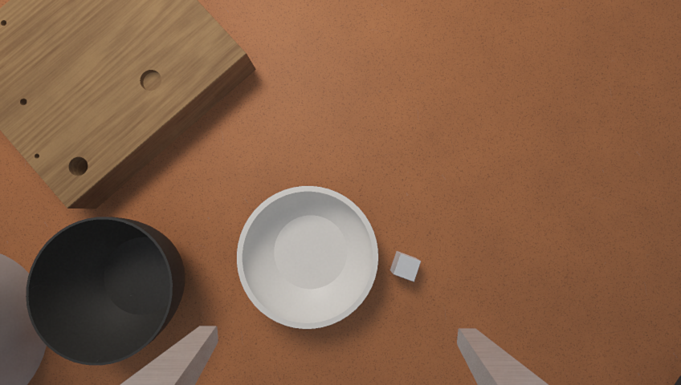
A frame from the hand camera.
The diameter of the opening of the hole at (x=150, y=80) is 0.8 inches.
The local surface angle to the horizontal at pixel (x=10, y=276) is 77°.
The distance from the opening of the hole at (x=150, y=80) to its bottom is 0.2 inches.
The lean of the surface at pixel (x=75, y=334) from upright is 14°.
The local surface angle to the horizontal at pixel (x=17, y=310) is 77°.
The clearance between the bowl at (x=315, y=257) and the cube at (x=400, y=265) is 0.8 inches.
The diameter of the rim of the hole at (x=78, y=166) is 0.7 inches.
